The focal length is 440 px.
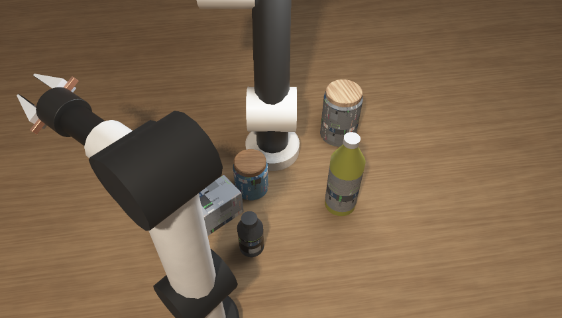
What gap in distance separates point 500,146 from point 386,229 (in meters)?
0.388

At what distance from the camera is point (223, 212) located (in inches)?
34.70

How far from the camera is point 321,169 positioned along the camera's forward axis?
1012 mm

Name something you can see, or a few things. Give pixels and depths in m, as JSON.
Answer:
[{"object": "bottle", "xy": [344, 176], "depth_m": 0.829}, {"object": "jar", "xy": [340, 110], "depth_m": 0.964}]

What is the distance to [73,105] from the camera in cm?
62.3

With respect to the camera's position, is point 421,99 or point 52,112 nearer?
point 52,112

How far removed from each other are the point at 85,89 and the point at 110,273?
1.870 feet

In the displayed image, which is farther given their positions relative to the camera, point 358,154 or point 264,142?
point 264,142

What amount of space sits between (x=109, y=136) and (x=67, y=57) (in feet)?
2.824

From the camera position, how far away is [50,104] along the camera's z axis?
24.17 inches

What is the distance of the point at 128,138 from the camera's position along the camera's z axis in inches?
21.85

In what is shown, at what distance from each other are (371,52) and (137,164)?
104.7 cm

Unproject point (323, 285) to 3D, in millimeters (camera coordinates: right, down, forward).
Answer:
(80, 238, 828)

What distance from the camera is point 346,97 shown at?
960mm

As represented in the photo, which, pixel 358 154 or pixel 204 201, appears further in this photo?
pixel 204 201

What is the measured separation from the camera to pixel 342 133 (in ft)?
3.334

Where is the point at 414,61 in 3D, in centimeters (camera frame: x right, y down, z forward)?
(38.6, -28.1, 127.6)

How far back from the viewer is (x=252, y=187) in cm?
91.4
